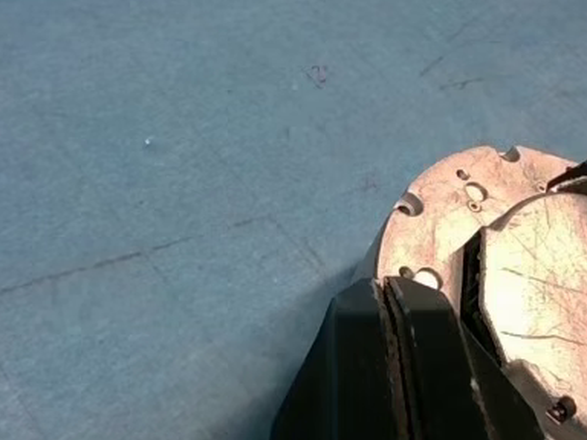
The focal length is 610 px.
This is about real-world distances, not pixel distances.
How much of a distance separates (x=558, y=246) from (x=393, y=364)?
2.36 inches

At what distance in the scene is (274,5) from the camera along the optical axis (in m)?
0.222

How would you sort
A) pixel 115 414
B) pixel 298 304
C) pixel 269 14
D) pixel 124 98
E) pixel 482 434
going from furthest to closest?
1. pixel 269 14
2. pixel 124 98
3. pixel 298 304
4. pixel 115 414
5. pixel 482 434

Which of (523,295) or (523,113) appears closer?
(523,295)

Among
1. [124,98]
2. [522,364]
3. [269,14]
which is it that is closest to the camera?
[522,364]

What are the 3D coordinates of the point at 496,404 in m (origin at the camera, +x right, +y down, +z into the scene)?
(0.023, 0.021, 0.067)

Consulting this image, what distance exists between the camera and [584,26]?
27.8 centimetres

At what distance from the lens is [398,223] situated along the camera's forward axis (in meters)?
0.115

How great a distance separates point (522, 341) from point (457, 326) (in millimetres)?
31

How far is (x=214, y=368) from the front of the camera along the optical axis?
0.437 feet

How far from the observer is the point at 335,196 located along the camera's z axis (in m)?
0.173

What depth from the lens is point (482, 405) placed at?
66 mm

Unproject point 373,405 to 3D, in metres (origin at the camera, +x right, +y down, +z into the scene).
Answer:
(0.009, 0.020, 0.065)

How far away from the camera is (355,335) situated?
0.245ft

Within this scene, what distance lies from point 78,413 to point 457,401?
0.277 ft

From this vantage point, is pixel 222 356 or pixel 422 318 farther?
pixel 222 356

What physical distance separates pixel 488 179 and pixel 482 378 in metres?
0.069

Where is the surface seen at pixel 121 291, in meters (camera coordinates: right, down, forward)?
(-0.039, 0.016, 0.138)

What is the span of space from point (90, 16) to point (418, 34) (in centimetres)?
12.4

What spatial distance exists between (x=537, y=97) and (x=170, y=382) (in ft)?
0.605

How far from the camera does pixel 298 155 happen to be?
179mm

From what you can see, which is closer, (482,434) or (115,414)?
(482,434)

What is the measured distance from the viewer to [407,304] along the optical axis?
0.266 feet
